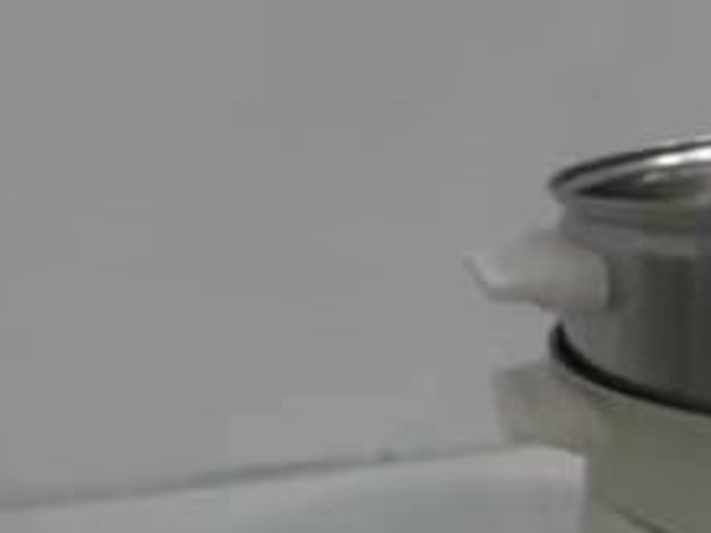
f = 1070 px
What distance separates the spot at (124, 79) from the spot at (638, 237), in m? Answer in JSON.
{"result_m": 0.43}
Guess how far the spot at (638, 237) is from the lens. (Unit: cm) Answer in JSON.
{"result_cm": 39}
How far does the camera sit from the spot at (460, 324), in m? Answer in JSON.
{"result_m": 0.76}
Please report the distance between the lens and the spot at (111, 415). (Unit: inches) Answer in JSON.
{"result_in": 30}
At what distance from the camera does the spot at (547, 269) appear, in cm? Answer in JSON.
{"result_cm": 42}
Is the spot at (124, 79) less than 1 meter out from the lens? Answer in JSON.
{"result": true}
